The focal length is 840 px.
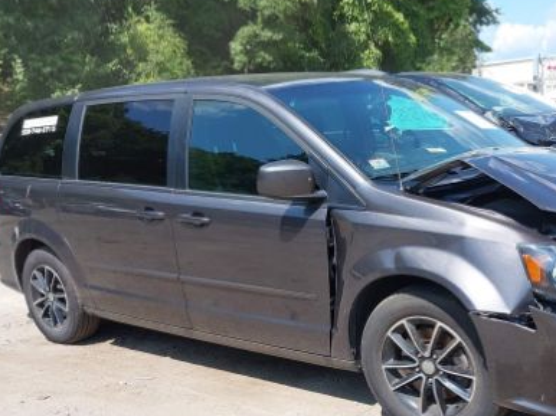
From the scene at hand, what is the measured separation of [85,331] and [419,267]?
126 inches

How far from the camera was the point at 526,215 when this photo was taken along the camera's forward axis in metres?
4.03

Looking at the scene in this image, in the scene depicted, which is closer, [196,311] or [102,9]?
[196,311]

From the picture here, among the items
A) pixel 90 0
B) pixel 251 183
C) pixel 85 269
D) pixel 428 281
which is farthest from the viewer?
pixel 90 0

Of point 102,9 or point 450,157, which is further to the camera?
point 102,9

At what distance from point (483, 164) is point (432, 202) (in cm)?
36

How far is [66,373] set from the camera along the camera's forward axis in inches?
226

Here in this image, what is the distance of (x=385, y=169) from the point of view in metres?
4.48

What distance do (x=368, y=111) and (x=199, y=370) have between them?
2054 millimetres

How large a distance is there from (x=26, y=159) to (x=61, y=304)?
1.14 meters

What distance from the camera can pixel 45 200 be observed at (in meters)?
6.18

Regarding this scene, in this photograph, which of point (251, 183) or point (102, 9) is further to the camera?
point (102, 9)

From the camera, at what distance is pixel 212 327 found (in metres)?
5.08

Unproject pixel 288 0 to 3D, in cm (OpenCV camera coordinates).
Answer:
(34, -618, 2549)

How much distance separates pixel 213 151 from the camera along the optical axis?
16.5ft

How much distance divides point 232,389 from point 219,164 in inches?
54.3

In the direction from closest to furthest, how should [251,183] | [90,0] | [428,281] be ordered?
[428,281] → [251,183] → [90,0]

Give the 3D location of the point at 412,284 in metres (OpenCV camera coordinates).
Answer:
(0.67, 0.38, 4.14)

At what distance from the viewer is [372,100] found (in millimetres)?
5034

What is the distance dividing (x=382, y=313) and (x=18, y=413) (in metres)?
2.34

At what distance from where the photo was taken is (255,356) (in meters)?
5.74

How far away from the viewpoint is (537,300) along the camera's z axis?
366 cm

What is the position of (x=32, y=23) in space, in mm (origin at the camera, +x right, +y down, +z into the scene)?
(-6757, -5070, 24000)
